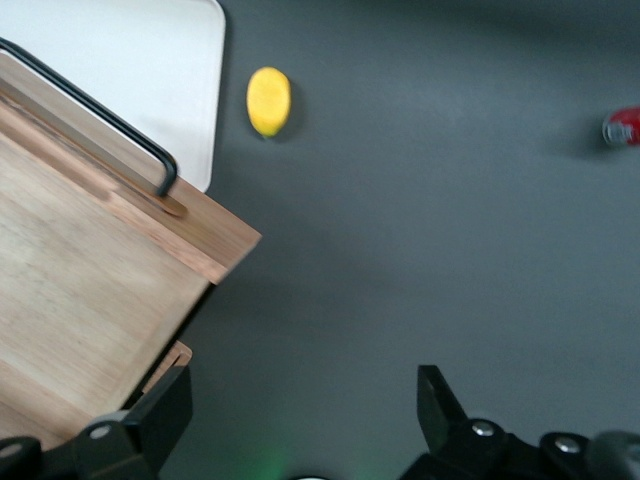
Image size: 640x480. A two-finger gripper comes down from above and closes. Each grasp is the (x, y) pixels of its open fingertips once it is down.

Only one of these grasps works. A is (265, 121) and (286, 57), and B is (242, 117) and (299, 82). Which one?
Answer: B

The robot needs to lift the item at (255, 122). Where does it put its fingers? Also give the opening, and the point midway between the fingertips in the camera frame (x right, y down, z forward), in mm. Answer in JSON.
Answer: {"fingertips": [[244, 101], [298, 105]], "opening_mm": 72, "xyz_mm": [-71, -182, 510]}

